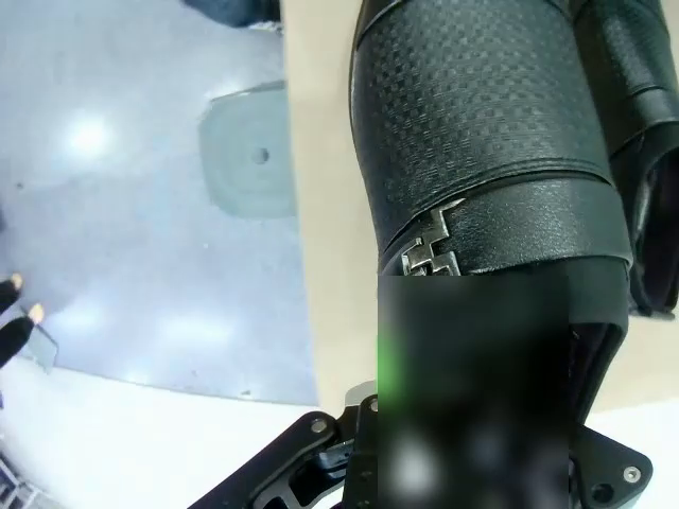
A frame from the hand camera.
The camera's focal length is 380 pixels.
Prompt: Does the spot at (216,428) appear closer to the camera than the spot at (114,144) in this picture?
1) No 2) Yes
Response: 1

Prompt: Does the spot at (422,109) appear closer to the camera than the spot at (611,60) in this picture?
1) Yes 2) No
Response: 1

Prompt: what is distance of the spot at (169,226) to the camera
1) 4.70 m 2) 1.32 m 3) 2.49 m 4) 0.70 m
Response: 2

